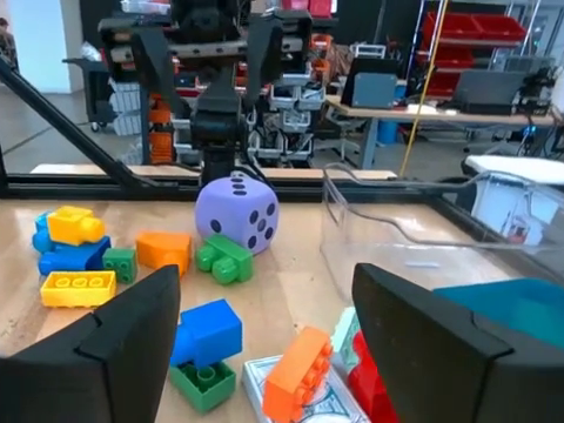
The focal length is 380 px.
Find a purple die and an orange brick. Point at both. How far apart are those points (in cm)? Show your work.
Purple die: at (239, 203), depth ≈ 43.9 cm
Orange brick: at (301, 369), depth ≈ 24.6 cm
Gap across the image ≈ 11.8 cm
Depth gap = 43.9 - 24.6 = 19.3 cm
Straight-line distance = √(gap across the image² + depth gap²) = √(11.8² + 19.3²) = 22.6 cm
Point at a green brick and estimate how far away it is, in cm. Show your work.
Location: (207, 385)
Edges: (189, 362), (223, 401)
Size in pixels = √((223 - 189)² + (401 - 362)²) = 52 px
Actual size ≈ 3.6 cm
Depth = focal length · actual size / size in pixels = 380 · 3.6 / 52 = 26.3 cm
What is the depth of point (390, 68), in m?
2.08
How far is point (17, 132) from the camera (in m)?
3.88
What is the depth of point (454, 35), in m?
4.05
